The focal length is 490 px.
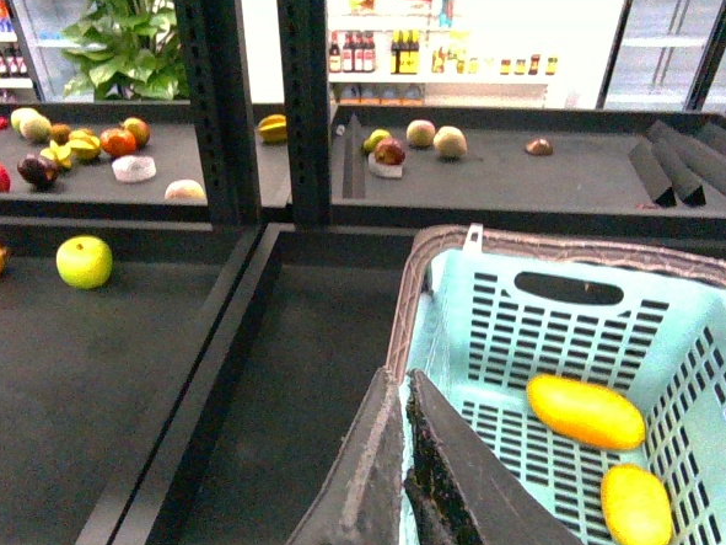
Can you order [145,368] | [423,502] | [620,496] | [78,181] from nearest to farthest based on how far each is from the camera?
[423,502] < [620,496] < [145,368] < [78,181]

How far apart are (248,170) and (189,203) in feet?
0.497

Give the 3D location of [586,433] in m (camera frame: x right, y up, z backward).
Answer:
(0.236, -0.170, -0.517)

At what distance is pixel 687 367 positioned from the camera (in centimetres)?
48.4

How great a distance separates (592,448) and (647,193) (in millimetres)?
862

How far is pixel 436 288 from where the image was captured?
458 millimetres

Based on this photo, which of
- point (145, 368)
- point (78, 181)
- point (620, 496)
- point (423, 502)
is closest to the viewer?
point (423, 502)

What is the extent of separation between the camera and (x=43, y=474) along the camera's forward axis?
0.518 m

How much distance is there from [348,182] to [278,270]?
0.404m

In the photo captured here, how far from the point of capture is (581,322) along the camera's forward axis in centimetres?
53.5

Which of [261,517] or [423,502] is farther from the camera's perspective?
[261,517]

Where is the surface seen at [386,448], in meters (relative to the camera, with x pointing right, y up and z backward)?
(0.004, -0.029, -0.080)

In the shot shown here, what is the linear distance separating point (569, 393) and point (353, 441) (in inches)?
20.14

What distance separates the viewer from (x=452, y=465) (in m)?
0.073

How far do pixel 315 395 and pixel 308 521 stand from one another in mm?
564

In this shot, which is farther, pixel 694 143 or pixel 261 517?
pixel 694 143

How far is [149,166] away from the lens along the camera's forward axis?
1.235 meters

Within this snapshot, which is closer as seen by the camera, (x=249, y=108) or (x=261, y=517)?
(x=261, y=517)

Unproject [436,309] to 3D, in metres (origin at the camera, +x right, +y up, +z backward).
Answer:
(0.069, -0.035, -0.466)

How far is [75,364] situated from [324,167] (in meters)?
0.480

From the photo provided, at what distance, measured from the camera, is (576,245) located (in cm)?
34.4

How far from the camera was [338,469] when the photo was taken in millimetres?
74

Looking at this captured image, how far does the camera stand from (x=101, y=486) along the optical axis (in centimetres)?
50.5
